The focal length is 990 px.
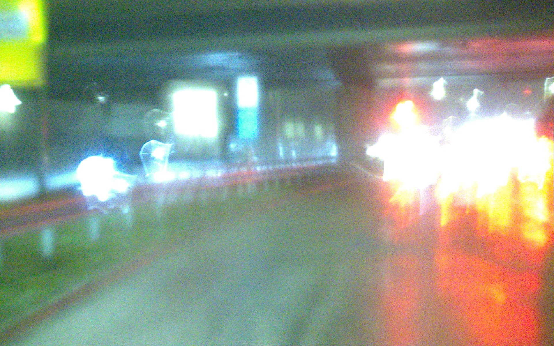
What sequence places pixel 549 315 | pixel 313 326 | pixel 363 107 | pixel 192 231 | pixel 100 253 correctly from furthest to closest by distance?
pixel 363 107 > pixel 192 231 > pixel 100 253 > pixel 549 315 > pixel 313 326

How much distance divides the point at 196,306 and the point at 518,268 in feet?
18.1

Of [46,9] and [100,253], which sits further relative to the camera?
[46,9]

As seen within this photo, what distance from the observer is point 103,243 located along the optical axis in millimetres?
14477

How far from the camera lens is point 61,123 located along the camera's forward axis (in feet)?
50.9

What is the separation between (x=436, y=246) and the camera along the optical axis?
16441mm

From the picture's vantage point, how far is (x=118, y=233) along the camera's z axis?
53.8 feet

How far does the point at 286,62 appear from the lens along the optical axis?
95.4 ft

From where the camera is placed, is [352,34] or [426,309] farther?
[352,34]

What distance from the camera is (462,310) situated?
1004 cm

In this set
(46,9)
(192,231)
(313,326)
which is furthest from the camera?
(192,231)

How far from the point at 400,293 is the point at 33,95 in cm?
715

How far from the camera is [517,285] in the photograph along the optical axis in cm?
1210

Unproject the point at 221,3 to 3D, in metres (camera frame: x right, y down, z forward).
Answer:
(-1.57, -4.85, 29.14)

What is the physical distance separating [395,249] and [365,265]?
2234 mm

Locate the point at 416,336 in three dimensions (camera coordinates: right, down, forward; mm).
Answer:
(1238, 1458, 8655)

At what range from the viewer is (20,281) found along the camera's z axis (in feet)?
34.1

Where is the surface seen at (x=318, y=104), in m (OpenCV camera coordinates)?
(1.30, -1.94, 29.54)

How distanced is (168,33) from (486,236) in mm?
20328

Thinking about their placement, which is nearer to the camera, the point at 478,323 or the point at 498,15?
the point at 478,323

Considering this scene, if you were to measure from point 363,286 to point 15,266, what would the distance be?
4.19 meters

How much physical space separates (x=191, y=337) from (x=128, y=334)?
626mm

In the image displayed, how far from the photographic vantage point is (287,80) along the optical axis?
96.2ft
